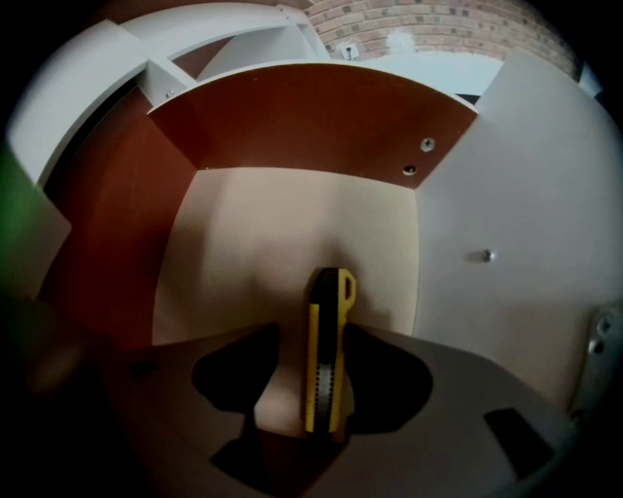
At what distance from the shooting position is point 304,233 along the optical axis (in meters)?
0.11

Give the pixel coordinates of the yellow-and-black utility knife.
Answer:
(324, 355)

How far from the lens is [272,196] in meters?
0.12

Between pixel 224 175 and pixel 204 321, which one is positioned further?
pixel 224 175

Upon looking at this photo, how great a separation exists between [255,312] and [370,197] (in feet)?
0.44

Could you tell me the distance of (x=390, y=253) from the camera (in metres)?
0.11

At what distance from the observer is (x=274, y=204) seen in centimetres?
11.7

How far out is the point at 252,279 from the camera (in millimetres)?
106

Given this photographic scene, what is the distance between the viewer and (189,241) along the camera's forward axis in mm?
109

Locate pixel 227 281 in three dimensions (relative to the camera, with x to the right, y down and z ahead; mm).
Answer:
(-67, 24, 105)

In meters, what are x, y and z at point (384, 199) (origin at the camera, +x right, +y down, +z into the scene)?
(0.065, -0.046, 0.121)

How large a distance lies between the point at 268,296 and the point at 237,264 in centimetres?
3.5

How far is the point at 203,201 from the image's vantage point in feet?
0.38

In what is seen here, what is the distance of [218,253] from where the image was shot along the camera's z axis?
0.11 m

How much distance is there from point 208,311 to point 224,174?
0.13 metres
